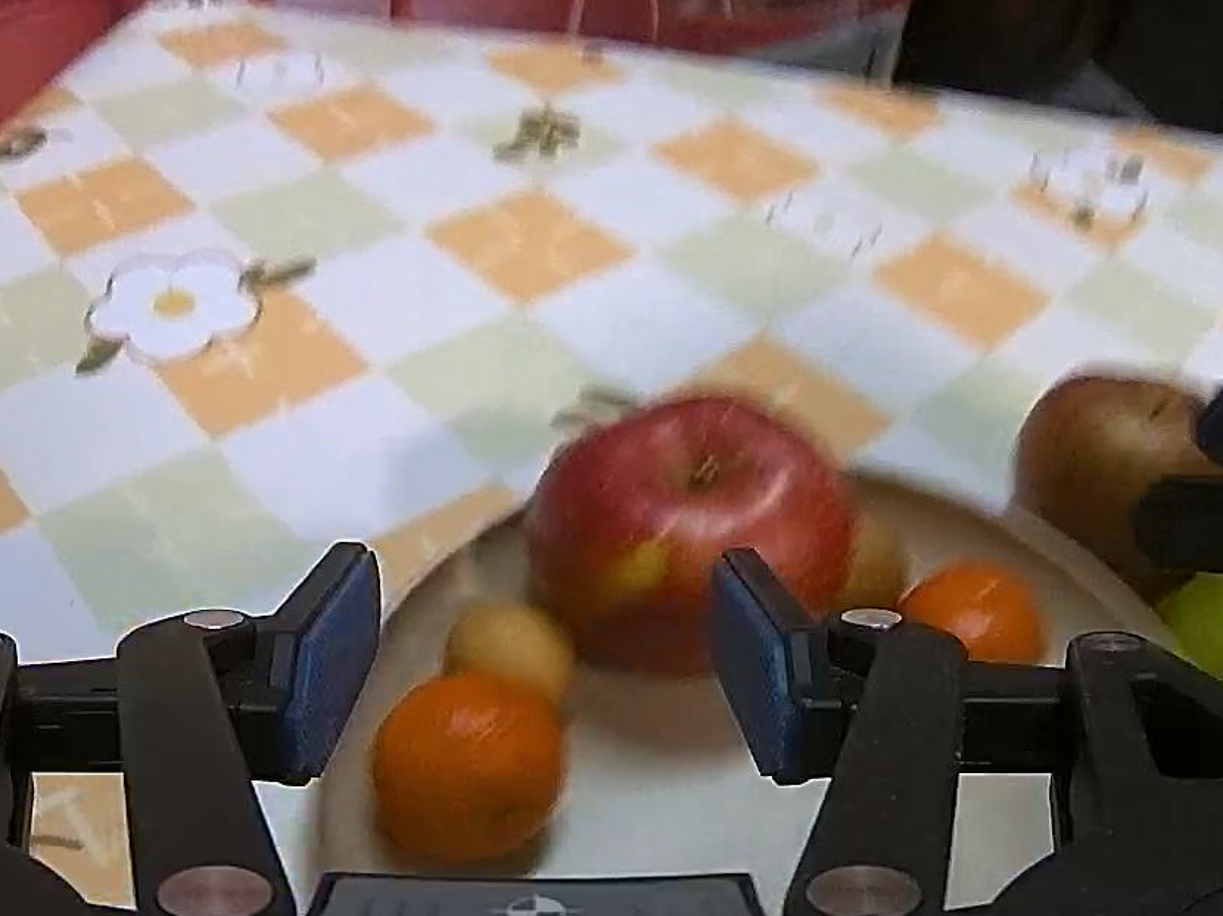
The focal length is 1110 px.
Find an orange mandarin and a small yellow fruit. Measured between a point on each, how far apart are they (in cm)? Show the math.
Orange mandarin: at (469, 767), depth ≈ 18.8 cm
Small yellow fruit: at (513, 650), depth ≈ 22.0 cm
Difference across the image ≈ 1.5 cm
Depth difference = 22.0 − 18.8 = 3.2 cm
Straight-line distance = √(difference across the image² + depth difference²) = √(1.5² + 3.2²) = 3.5 cm
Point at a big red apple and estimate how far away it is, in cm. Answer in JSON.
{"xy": [687, 532], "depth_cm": 20.9}
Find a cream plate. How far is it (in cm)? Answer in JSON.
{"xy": [680, 804], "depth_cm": 21.8}
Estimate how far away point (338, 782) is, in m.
0.196
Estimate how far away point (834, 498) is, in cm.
22.2
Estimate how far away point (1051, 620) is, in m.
0.241
